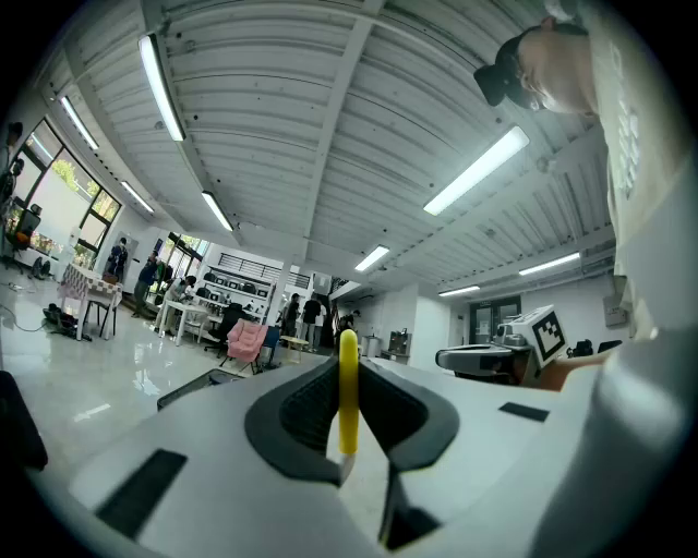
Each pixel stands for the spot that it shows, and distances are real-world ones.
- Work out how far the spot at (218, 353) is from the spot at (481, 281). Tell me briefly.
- roughly 604 cm
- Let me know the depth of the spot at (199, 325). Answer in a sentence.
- I'd say 277 cm.
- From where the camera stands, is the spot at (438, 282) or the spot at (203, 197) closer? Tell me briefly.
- The spot at (203, 197), by the look of it.
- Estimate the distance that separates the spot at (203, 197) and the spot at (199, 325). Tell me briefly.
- Estimated: 266 cm.
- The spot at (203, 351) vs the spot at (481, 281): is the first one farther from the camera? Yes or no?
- No
